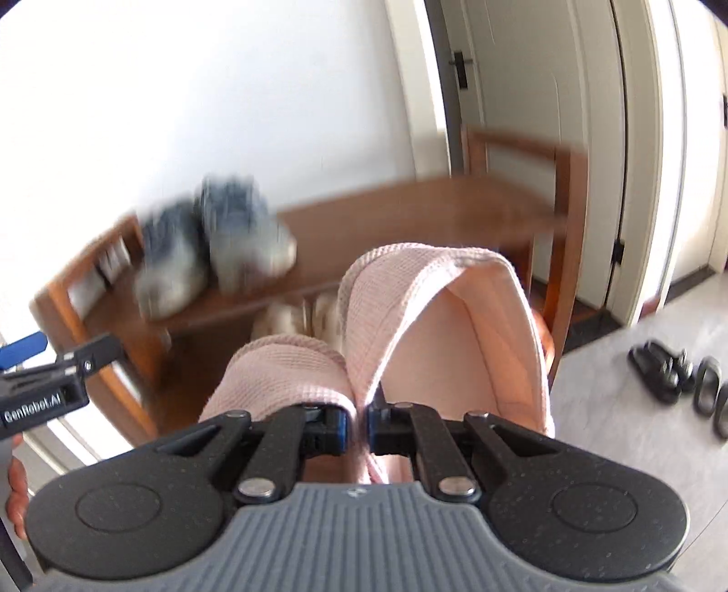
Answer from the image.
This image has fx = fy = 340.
> Camera distance of the wooden shoe rack seen at (410, 205)?
0.453 m.
> Camera distance of the spot at (88, 432)?
0.364 m.
> Camera distance of the spot at (597, 266)?
1.066 m.
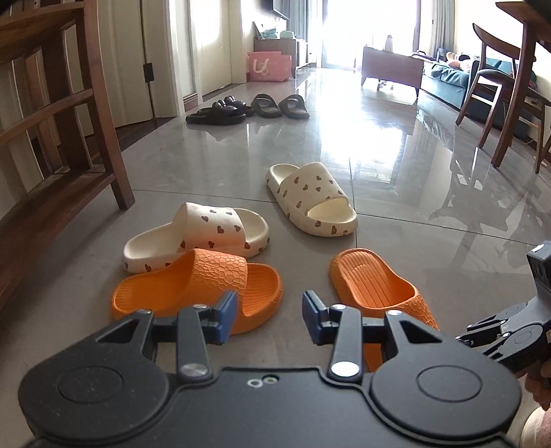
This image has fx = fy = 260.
> Camera distance of the pink bag seen at (268, 67)?
1.803 m.
> Camera distance of the spot at (143, 234)?
0.398 m.
> Camera distance of the spot at (210, 43)?
1.378 m.
